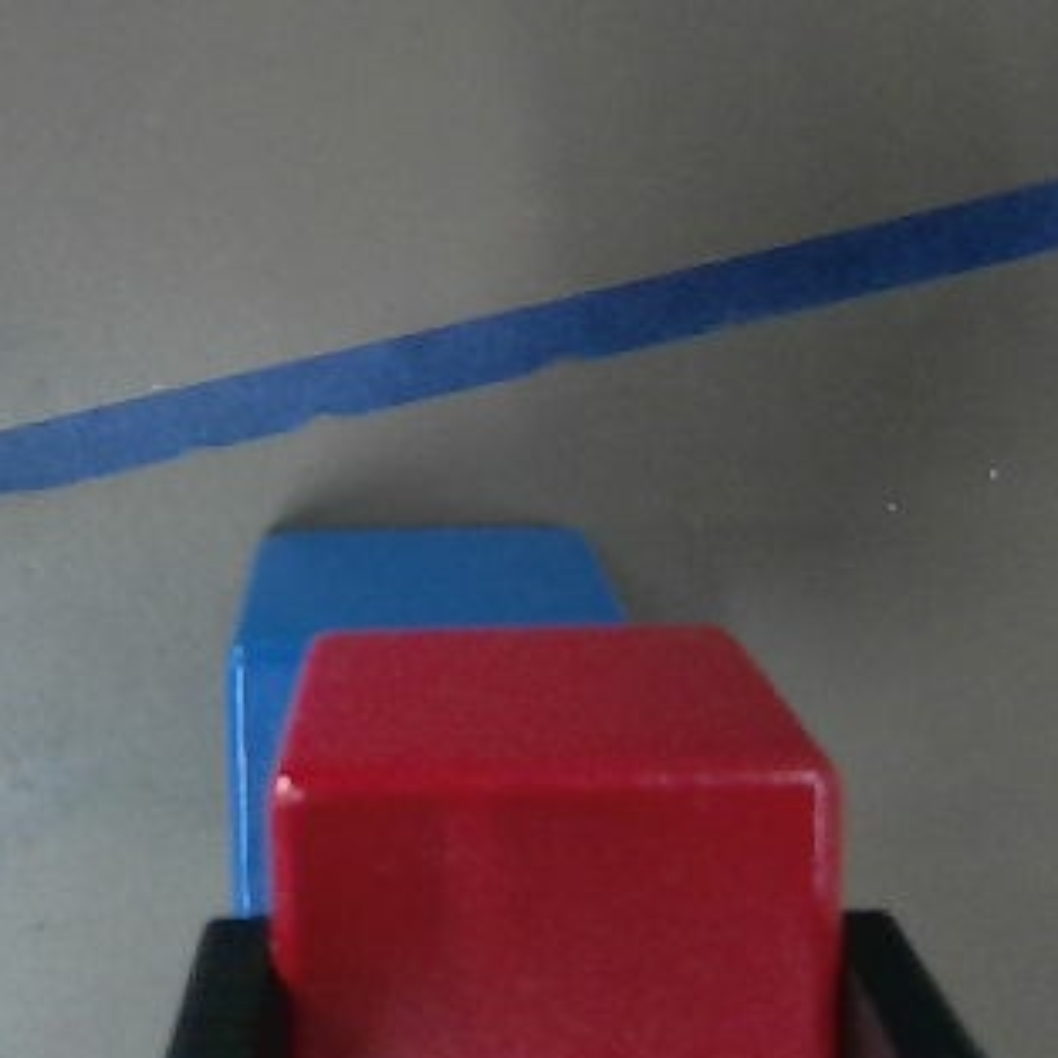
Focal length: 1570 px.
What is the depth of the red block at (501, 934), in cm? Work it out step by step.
True size: about 5.1 cm
Edges: (275, 934), (839, 934)
Apparent size = 839 - 275 = 564 px
Depth = focal length * true size / apparent size = 1570 * 5.1 / 564 = 14.2 cm
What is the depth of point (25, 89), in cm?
21.7
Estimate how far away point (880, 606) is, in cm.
23.6
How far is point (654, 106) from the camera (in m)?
0.22
